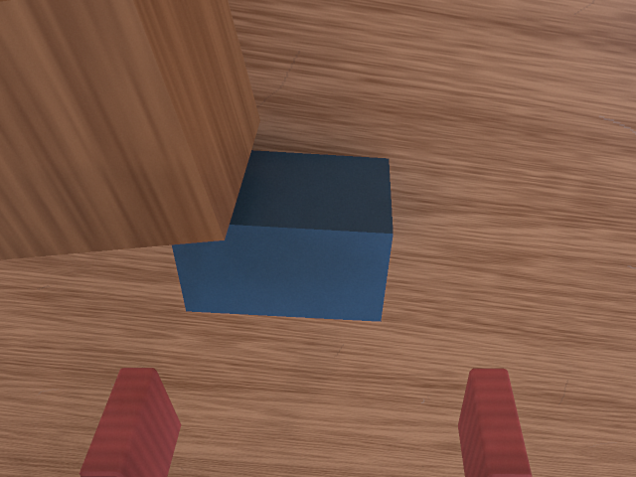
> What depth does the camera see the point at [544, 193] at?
16 cm.
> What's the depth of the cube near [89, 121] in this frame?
9 cm.
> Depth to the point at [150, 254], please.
18 cm.
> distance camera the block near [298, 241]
13 cm.
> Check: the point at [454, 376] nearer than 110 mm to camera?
No.
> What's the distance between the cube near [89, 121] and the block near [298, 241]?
5 cm.
